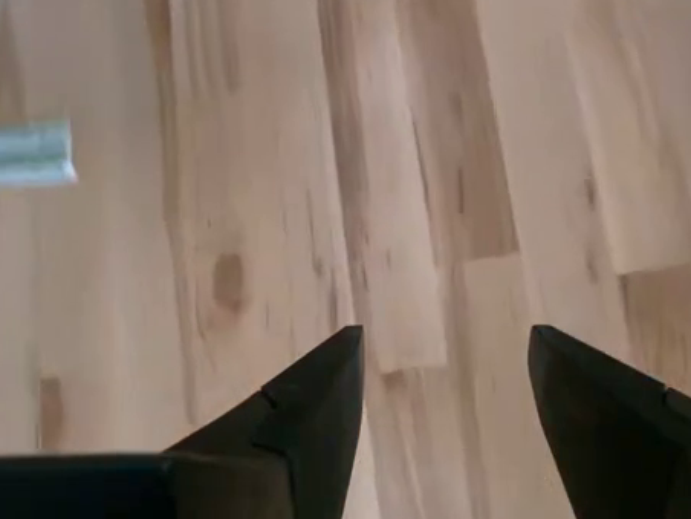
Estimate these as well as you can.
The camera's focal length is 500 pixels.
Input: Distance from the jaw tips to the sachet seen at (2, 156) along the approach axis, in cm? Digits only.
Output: 19.4
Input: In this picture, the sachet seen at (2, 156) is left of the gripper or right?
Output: left
